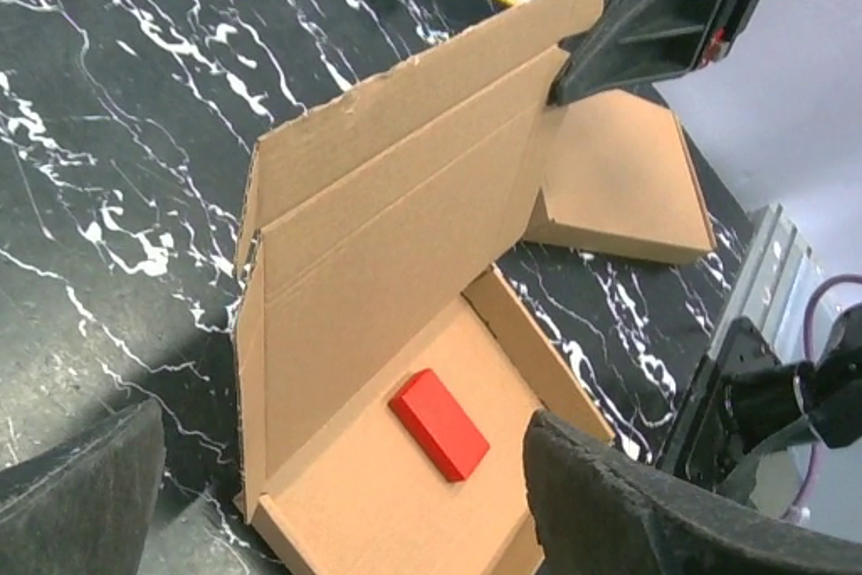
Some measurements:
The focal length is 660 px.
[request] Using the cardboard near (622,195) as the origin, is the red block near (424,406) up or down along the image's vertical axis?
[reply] down
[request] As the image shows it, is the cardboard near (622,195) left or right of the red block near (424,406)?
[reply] right
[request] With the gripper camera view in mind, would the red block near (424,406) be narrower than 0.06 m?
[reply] yes
